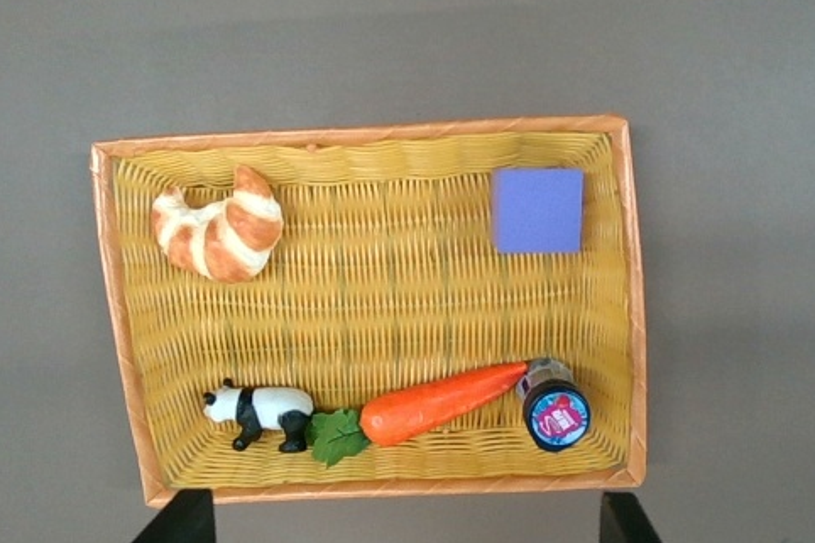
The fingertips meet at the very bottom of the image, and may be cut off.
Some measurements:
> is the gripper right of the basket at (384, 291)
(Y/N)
Y
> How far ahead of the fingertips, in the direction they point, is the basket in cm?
38.6 centimeters in the pointing direction.
